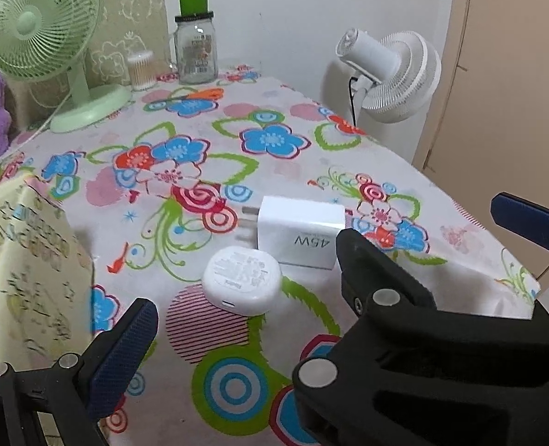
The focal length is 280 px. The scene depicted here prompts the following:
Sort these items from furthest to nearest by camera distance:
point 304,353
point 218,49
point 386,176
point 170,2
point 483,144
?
point 483,144 > point 218,49 > point 170,2 > point 386,176 > point 304,353

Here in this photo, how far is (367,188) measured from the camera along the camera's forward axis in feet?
0.885

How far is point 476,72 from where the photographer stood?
2.536ft

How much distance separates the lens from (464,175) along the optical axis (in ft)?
3.408

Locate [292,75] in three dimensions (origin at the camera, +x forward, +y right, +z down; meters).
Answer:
(0.721, 0.053, -0.416)

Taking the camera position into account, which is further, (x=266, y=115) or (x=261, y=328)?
(x=266, y=115)

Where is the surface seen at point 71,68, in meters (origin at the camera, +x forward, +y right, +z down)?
(0.346, -0.354, -0.269)

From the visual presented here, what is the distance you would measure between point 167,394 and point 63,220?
0.132 meters

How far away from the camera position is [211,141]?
1.069 ft

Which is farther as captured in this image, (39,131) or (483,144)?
(483,144)

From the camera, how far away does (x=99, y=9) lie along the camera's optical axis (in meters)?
0.255

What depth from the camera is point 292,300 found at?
18.7 cm

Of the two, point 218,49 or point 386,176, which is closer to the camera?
point 386,176

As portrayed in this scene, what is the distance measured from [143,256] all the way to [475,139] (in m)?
1.224

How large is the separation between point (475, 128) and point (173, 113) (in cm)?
111.2

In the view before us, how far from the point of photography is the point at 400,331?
2.21 inches

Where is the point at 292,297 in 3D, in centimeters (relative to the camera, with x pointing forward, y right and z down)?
(18.8, 1.2, 5.1)

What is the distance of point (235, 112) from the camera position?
0.383 meters

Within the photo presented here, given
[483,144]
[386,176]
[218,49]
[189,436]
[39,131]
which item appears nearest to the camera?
[189,436]

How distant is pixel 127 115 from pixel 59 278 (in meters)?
0.353

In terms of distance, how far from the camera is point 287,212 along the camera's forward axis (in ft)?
0.594

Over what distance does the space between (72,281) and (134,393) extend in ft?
0.268

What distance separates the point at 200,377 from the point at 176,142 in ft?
0.897
